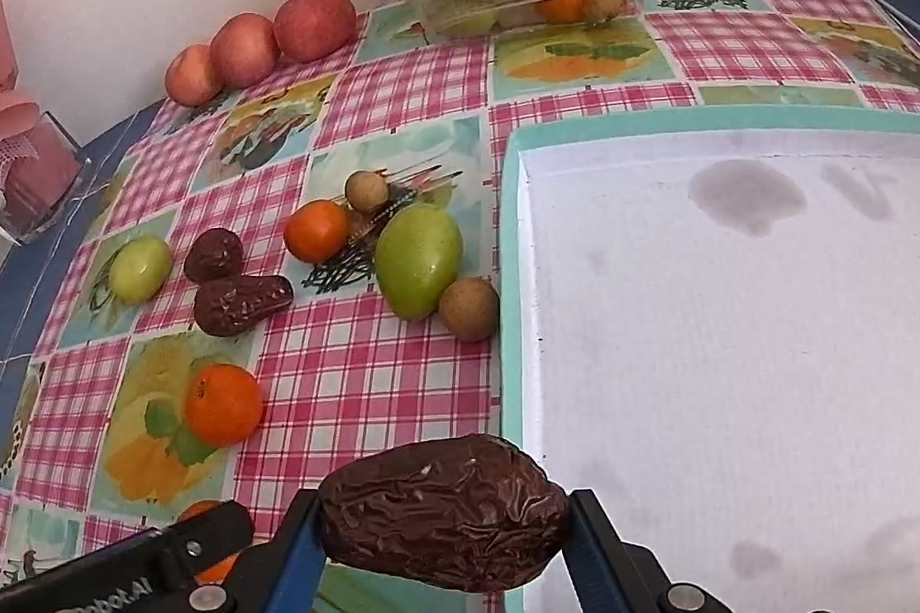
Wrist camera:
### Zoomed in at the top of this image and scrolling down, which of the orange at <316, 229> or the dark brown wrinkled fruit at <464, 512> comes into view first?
The orange.

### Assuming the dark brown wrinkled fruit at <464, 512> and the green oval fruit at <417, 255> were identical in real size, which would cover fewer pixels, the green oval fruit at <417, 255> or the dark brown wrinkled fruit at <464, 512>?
The green oval fruit.

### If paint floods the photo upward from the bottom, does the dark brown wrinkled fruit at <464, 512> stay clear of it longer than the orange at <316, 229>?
No.

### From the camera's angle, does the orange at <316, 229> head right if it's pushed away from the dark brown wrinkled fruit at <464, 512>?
No.

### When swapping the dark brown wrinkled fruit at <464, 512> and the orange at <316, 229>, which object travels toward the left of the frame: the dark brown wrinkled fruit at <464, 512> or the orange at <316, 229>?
The dark brown wrinkled fruit.

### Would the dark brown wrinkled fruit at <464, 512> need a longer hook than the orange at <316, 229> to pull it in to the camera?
No.

